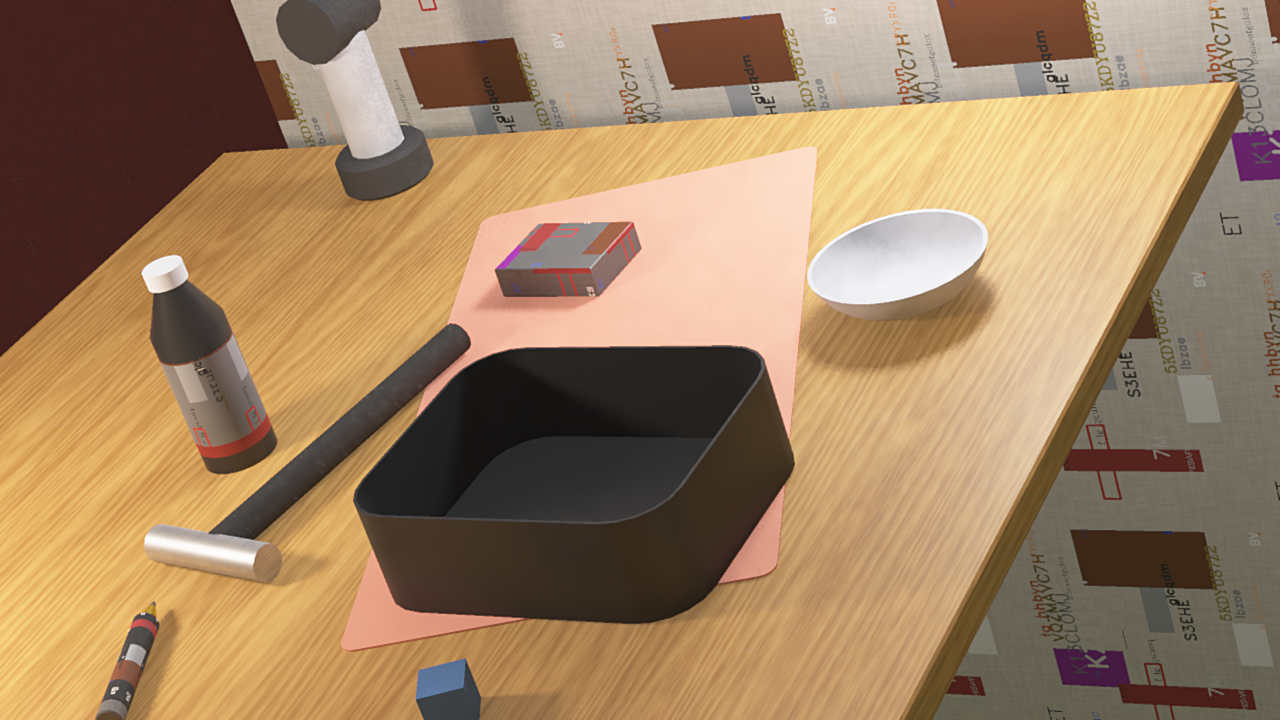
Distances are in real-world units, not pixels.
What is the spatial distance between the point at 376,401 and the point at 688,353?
287 mm

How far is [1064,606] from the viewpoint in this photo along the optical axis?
248.8 centimetres

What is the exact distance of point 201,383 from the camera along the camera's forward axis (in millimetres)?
1870

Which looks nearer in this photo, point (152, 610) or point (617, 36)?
point (152, 610)

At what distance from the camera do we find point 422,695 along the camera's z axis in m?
1.53

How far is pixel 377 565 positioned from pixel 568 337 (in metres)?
0.28

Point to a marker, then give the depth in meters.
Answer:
(129, 666), 1.681 meters

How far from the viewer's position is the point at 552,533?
61.77 inches

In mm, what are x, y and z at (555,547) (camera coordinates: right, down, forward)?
(-51, 114, 1575)

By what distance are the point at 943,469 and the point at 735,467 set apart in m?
0.13

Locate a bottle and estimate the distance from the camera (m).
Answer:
[206,371], 1.867 m

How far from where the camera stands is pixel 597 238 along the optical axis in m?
2.01

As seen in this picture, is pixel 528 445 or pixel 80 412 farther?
pixel 80 412

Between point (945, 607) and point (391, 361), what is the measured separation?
2.047 ft

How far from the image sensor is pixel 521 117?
243.7 cm

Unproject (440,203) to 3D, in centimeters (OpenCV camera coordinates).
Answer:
(-17.1, -13.4, 222.4)

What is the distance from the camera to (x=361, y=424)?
1870 mm

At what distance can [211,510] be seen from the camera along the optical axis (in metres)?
1.87

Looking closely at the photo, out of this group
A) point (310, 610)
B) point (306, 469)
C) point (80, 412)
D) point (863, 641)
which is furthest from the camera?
point (80, 412)
